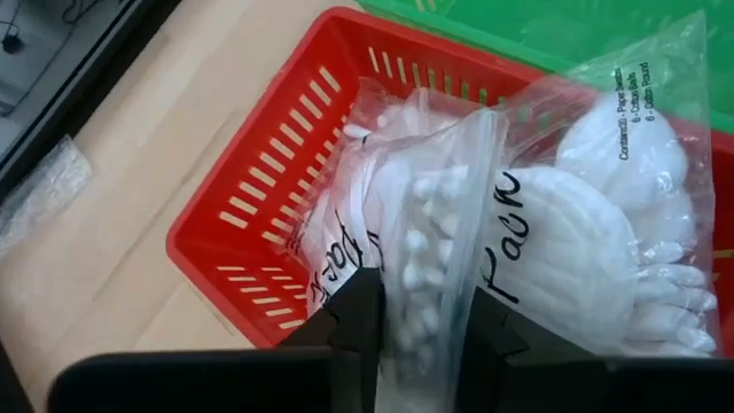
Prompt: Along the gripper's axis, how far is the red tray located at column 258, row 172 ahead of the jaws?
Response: 4.8cm

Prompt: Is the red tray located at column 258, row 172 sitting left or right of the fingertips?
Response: Left

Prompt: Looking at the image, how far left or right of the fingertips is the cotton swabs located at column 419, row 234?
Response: 0.1cm to the right

